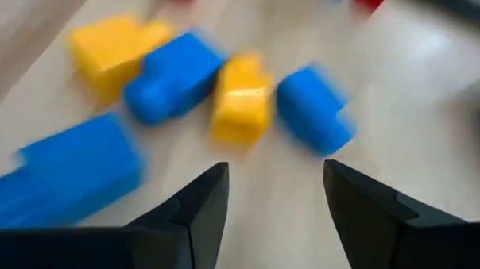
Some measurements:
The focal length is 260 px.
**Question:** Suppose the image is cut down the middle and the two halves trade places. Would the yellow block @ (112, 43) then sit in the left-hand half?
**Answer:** no

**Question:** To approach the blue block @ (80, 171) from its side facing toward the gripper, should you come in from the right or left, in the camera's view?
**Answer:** right

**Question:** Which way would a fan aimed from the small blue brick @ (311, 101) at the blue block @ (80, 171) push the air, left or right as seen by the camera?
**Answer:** left

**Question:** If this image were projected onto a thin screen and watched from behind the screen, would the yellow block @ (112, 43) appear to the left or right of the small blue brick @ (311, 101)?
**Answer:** right

